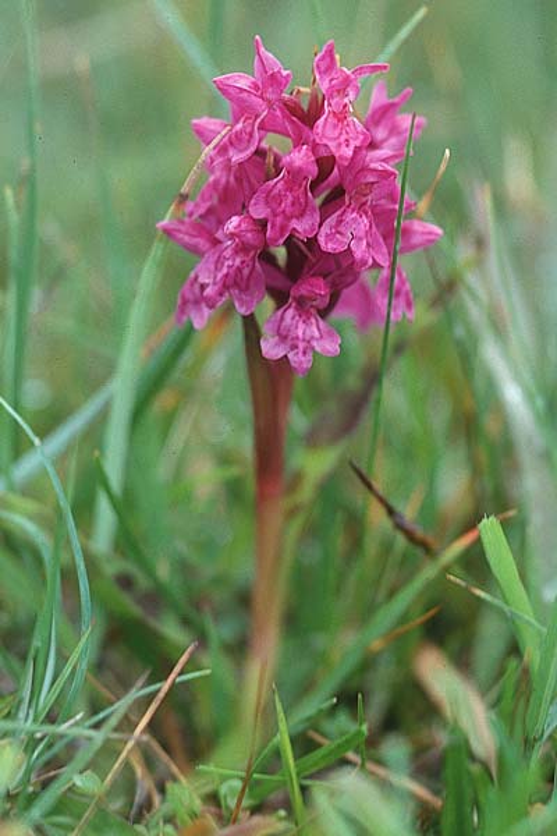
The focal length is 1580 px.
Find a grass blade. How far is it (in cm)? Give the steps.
Position in the image: (134, 365)
Edge pixels: (92, 541), (222, 131)
Apparent span = √((222 - 92)² + (541 - 131)²) = 430 px
True span ≈ 7.3 cm
Depth = focal length · true span / apparent span = 1580 · 7.3 / 430 = 26.8 cm
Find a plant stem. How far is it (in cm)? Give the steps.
Position in the image: (266, 503)
Edge pixels: (249, 709), (255, 319)
Apparent span = √((255 - 249)² + (709 - 319)²) = 390 px
True span ≈ 6.6 cm
Depth = focal length · true span / apparent span = 1580 · 6.6 / 390 = 26.7 cm
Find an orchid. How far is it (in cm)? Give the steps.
Position in the image: (301, 208)
Edge pixels: (290, 364), (329, 41)
Apparent span = √((329 - 290)² + (364 - 41)²) = 325 px
True span ≈ 4.9 cm
Depth = focal length · true span / apparent span = 1580 · 4.9 / 325 = 23.8 cm
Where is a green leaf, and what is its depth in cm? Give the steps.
Position in the image: (390, 300)
Edge pixels: (371, 473), (412, 116)
Apparent span = √((412 - 371)² + (473 - 116)²) = 359 px
True span ≈ 5.8 cm
Depth = focal length · true span / apparent span = 1580 · 5.8 / 359 = 25.5 cm
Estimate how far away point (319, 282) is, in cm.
23.6
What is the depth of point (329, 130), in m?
0.23
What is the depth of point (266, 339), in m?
0.24
